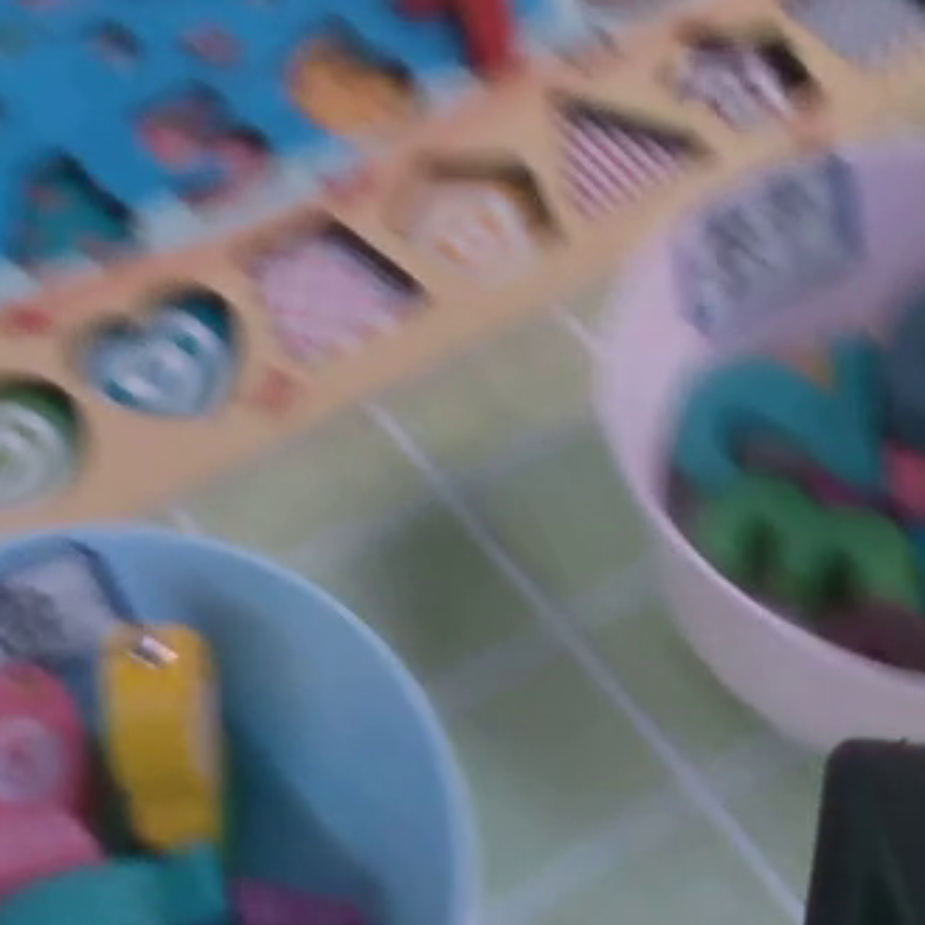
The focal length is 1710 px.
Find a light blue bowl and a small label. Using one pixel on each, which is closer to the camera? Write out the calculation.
Light blue bowl: at (352, 811), depth ≈ 28.2 cm
Small label: at (771, 243), depth ≈ 33.3 cm
Comparison: 28.2 < 33.3
Answer: light blue bowl
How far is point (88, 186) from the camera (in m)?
0.41
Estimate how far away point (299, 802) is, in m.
0.29
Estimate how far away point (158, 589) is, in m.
0.29
